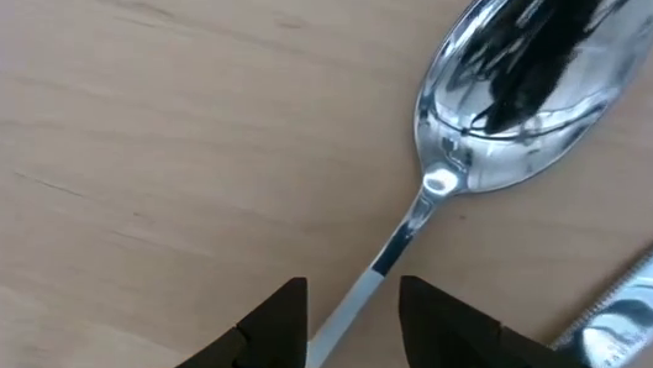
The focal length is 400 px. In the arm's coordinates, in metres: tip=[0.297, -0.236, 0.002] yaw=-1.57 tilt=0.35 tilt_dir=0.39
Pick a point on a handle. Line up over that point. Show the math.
Handle: at (328, 336)
Spot straight below the gripper: (352, 285)
Gap right in the picture ≈ -0.007 m
Gap up in the picture ≈ -0.016 m
Picture right, in the arm's axes = (cos(yaw), sin(yaw)) = (cos(-1.57), sin(-1.57)) = (0.001, -1.000)
Picture up, in the arm's axes = (-sin(yaw), cos(yaw)) = (1.000, 0.001)
Move = gap right * picture right + gap up * picture up = -0.007 * (0.001, -1.000) + (-0.016) * (1.000, 0.001) = (-0.016, 0.007) m
Target = tip + move = (0.297, -0.236) + (-0.016, 0.007) = (0.281, -0.229) m
Length of the move = sqrt((-0.016)^2 + 0.007^2) = 0.017 m
Already lined up (within 0.02 m)? 0.017 < 0.02, so yes
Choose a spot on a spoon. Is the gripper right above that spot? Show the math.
Spoon: at (540, 58)
Spot straight below the gripper: (352, 285)
Gap right in the picture ≈ 0.044 m
Gap up in the picture ≈ 0.057 m
Picture right, in the arm's axes = (cos(yaw), sin(yaw)) = (cos(-1.57), sin(-1.57)) = (0.001, -1.000)
Picture up, in the arm's axes = (-sin(yaw), cos(yaw)) = (1.000, 0.001)
Move = gap right * picture right + gap up * picture up = 0.044 * (0.001, -1.000) + 0.057 * (1.000, 0.001) = (0.057, -0.044) m
Target = tip + move = (0.297, -0.236) + (0.057, -0.044) = (0.354, -0.280) m
Length of the move = sqrt(0.057^2 + (-0.044)^2) = 0.072 m
Lined up (within 0.02 m)? 0.072 >= 0.02, so no
